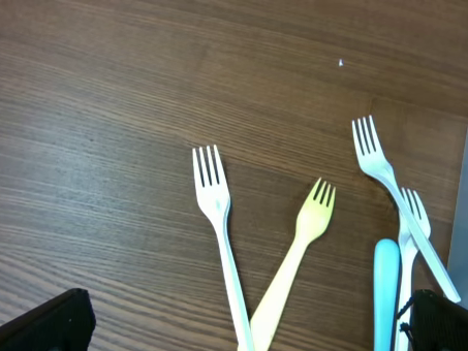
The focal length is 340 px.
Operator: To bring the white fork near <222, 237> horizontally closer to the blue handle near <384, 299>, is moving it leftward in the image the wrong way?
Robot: yes
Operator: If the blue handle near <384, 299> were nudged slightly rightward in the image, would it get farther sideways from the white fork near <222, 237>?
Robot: yes
